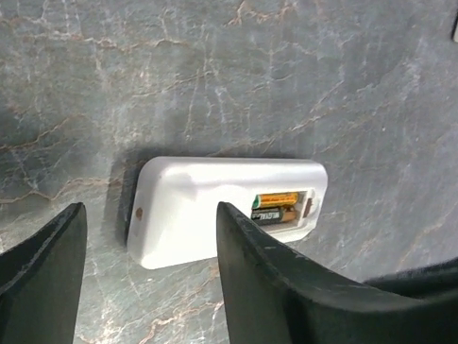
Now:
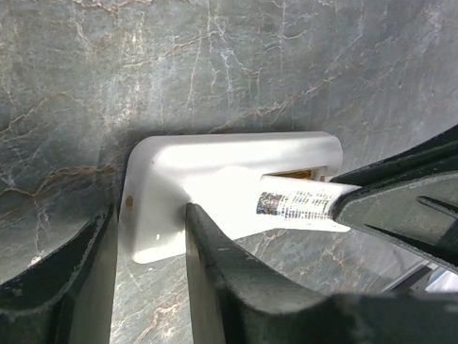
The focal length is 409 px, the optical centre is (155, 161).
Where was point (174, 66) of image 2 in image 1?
[175, 98]
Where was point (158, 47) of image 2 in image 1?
[161, 82]
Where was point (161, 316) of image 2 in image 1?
[158, 327]
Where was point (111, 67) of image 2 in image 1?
[122, 96]
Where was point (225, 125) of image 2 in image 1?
[219, 152]
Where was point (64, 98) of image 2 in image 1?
[83, 119]
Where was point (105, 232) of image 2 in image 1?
on the gripper
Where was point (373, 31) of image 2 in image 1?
[354, 78]
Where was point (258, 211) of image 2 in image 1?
hidden
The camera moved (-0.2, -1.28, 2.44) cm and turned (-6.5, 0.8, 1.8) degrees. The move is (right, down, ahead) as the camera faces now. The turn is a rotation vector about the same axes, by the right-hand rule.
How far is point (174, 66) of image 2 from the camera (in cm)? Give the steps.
Same point in image 1: (175, 98)
Lens distortion: small
Without the rotation = (175, 98) rotated by (6.5, -0.8, -1.8) degrees = (167, 49)
Parallax in y = 49 − 66 = -17 px
Pixels from centre = 49 − 161 = -112 px
Depth = (focal length × move down − pixels from centre × move ahead) / parallax = (409 × (-1.28) − (-112) × 2.44) / (-17) = (-523.52 − (-273.28)) / (-17) = -250.24 / (-17) = 14.7 cm
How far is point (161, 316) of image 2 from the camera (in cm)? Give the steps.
Same point in image 1: (158, 327)
Lens distortion: small
Without the rotation = (158, 327) rotated by (6.5, -0.8, -1.8) degrees = (157, 275)
Parallax in y = 275 − 316 = -41 px
Pixels from centre = 275 − 161 = 114 px
Depth = (focal length × move down − pixels from centre × move ahead) / parallax = (409 × (-1.28) − 114 × 2.44) / (-41) = (-523.52 − 278.16) / (-41) = -801.68 / (-41) = 19.6 cm
